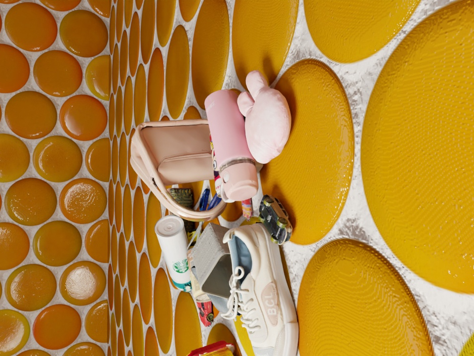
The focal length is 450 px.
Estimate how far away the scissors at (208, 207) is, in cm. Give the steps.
Opposite edges: (219, 196), (187, 246)
Real size across the line of sight ≈ 13.4 cm
Apparent size = sqrt((219 - 187)^2 + (246 - 196)^2) = 59 px
Depth = focal length * real size / apparent size = 450 * 13.4 / 59 = 102.2 cm
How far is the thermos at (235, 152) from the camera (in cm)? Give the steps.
Opposite edges: (219, 90), (242, 200)
Real size across the line of sight ≈ 20.0 cm
Apparent size = sqrt((242 - 219)^2 + (200 - 90)^2) = 112 px
Depth = focal length * real size / apparent size = 450 * 20.0 / 112 = 80.4 cm
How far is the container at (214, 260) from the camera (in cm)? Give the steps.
Opposite edges: (210, 222), (217, 296)
Real size across the line of sight ≈ 13.8 cm
Apparent size = sqrt((217 - 210)^2 + (296 - 222)^2) = 74 px
Depth = focal length * real size / apparent size = 450 * 13.8 / 74 = 83.9 cm
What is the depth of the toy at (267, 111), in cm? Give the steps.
Opposite edges: (254, 70), (275, 157)
Real size across the line of sight ≈ 14.7 cm
Apparent size = sqrt((275 - 254)^2 + (157 - 70)^2) = 89 px
Depth = focal length * real size / apparent size = 450 * 14.7 / 89 = 74.3 cm
